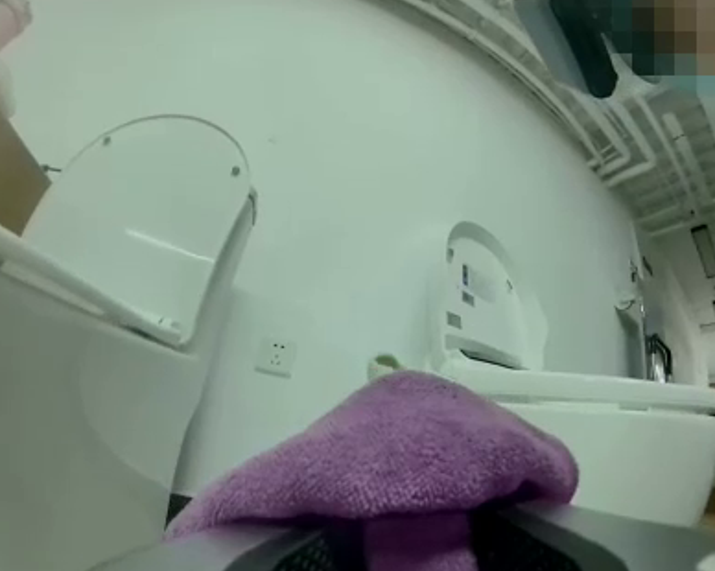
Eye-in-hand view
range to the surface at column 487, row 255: 91.6 centimetres
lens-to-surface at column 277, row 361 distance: 63.1 centimetres
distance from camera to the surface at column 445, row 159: 109.4 centimetres
